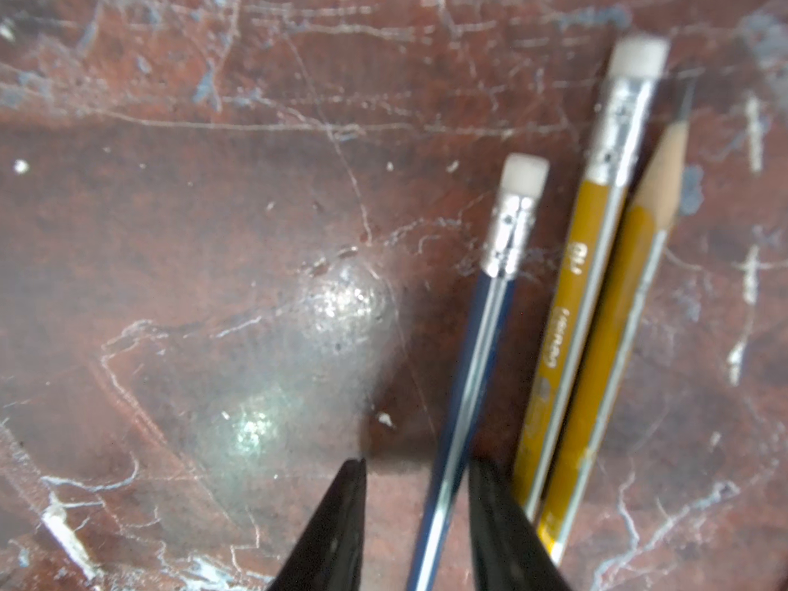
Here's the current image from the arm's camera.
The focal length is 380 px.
how far up or down should you move the gripper, in its own frame, to line up on the dark blue pencil at <477, 341>?
Around 3.9 cm up, I think.
Do I correct left or right to get aligned with the dark blue pencil at <477, 341>?
Right, judging by the image.
